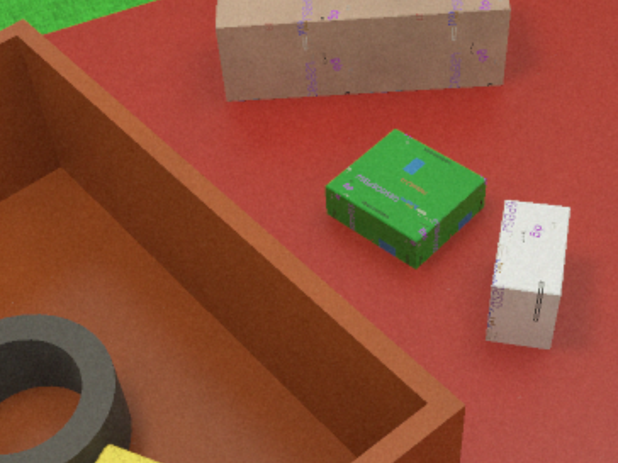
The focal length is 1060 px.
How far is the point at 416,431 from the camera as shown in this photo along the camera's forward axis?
46.8 cm

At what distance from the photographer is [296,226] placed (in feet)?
2.36

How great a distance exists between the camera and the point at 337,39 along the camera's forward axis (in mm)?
769

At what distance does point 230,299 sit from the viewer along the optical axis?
2.046 feet

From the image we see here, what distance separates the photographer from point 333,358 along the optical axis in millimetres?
542

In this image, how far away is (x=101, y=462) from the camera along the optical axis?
560 millimetres

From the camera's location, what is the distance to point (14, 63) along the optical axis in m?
0.69

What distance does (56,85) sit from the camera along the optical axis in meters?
0.67

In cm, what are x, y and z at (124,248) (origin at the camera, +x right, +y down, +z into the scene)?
(-12.4, 1.1, 71.2)

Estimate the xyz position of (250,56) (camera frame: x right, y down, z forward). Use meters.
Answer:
(-0.043, -0.127, 0.779)

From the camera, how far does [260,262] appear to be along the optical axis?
0.55m

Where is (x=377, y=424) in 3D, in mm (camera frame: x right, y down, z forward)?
(35, 99, 541)
